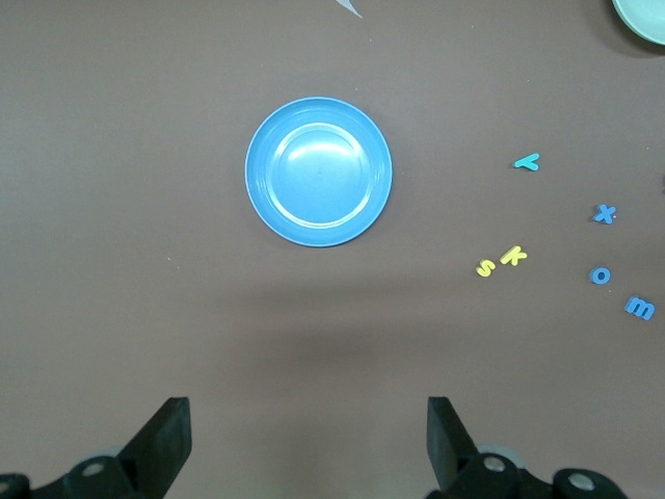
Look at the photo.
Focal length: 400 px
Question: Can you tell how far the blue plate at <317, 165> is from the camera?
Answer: About 22 inches

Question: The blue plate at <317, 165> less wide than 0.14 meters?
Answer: No

